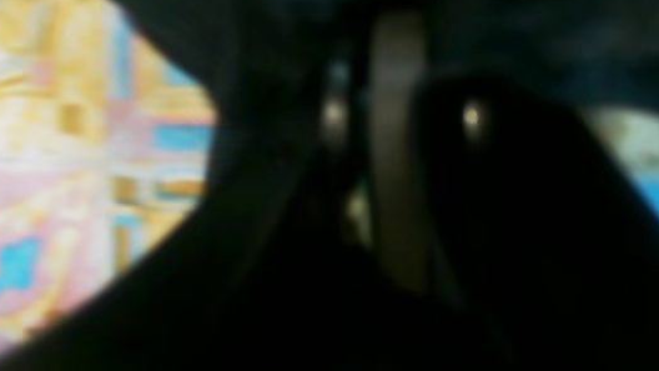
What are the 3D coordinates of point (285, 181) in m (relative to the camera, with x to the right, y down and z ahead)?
(-0.005, -0.001, 0.082)

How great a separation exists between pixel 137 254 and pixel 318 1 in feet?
0.298

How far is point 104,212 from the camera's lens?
182 millimetres

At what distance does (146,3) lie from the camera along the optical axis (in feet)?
0.499

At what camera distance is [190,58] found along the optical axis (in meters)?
0.153

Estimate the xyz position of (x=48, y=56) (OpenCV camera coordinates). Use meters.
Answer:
(-0.071, -0.034, 0.183)

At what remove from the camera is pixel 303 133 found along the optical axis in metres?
0.091

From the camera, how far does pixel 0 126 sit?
193mm

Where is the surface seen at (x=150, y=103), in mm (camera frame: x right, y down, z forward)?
(-42, -21, 171)

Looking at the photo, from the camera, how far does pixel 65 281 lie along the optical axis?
7.45 inches

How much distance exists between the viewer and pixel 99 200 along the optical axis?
182 millimetres

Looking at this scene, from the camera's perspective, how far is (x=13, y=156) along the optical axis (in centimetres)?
19.2

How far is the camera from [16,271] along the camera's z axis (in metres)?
0.196
